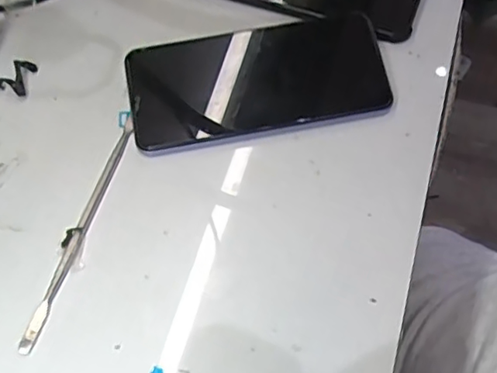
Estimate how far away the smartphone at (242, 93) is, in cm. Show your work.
Opposite edges: (129, 105), (382, 58)
Physical size parallel to the image plane ≈ 16.5 cm
Apparent size = √((382 - 129)² + (105 - 58)²) = 257 px
Focal length ≈ 570 px
Distance from the camera = focal length · physical size / apparent size = 570 · 16.5 / 257 = 36.6 cm
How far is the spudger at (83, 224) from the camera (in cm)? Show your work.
Opposite edges: (126, 120), (24, 355)
Physical size parallel to the image plane ≈ 14.9 cm
Apparent size = √((126 - 24)² + (355 - 120)²) = 256 px
Distance from the camera = focal length · physical size / apparent size = 570 · 14.9 / 256 = 33.2 cm
